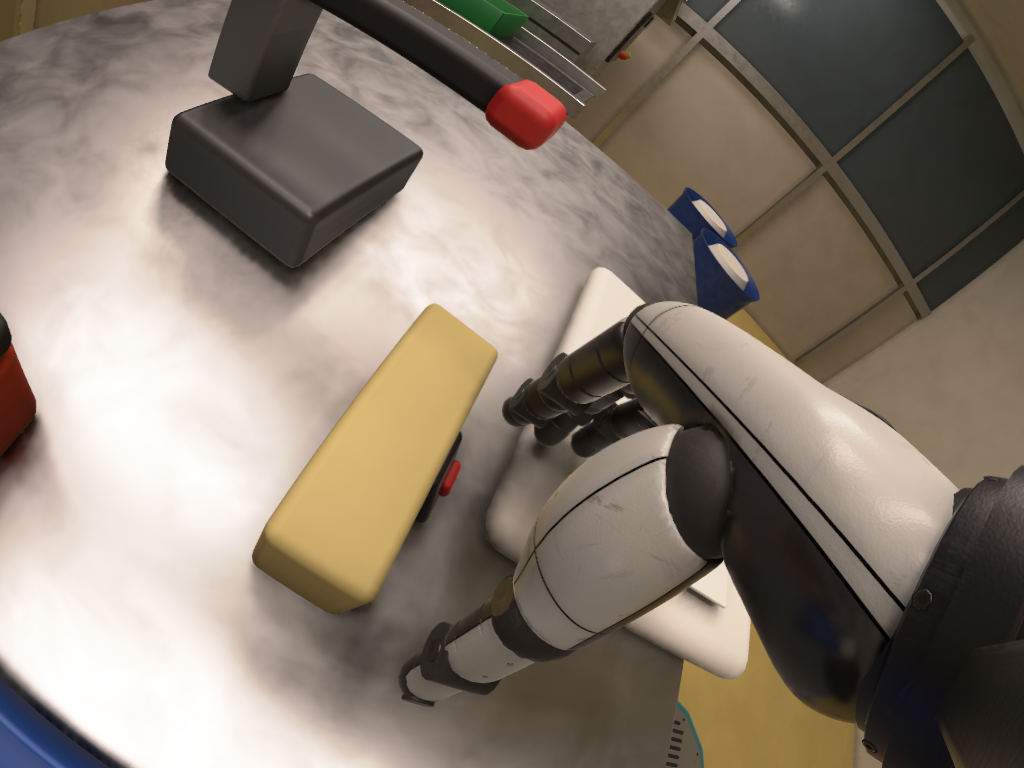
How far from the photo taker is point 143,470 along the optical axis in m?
0.176

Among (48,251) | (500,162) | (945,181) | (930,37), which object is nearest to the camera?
(48,251)

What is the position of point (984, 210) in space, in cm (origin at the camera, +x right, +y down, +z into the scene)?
(377.9, -138.7, 231.7)

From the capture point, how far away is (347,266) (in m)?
0.316

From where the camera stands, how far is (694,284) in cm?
71.6

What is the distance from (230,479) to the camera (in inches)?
7.96

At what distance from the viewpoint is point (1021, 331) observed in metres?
2.071

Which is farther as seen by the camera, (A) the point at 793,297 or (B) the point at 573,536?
(A) the point at 793,297

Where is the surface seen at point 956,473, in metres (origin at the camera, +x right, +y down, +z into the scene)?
(2.960, 0.596, 2.184)

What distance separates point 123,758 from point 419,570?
0.589 feet

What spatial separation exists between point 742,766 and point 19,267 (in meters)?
2.170

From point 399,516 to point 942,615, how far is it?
0.178 metres

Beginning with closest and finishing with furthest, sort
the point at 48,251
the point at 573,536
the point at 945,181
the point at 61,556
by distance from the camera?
the point at 573,536, the point at 61,556, the point at 48,251, the point at 945,181

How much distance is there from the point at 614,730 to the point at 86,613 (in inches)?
11.62

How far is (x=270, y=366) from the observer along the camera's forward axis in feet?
0.805

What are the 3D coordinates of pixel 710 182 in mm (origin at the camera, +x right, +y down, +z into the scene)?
(1482, -1504, 3159)

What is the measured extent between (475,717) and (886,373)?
4420mm

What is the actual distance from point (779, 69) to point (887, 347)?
8.348 feet

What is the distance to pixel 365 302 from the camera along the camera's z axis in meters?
0.310

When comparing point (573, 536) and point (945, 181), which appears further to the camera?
point (945, 181)

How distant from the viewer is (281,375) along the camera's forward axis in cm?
24.7

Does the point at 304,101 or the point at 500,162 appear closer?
the point at 304,101

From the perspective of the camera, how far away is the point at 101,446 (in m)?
0.167
